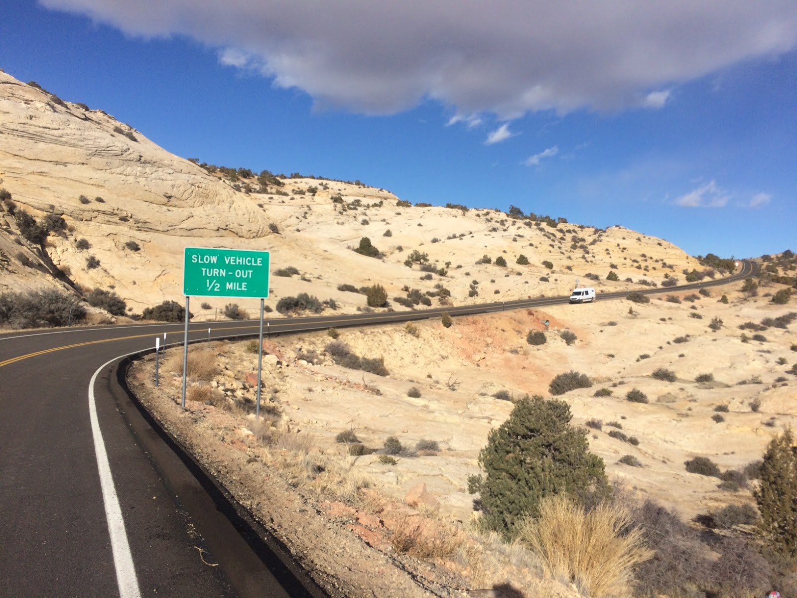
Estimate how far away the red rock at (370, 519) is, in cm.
601.6
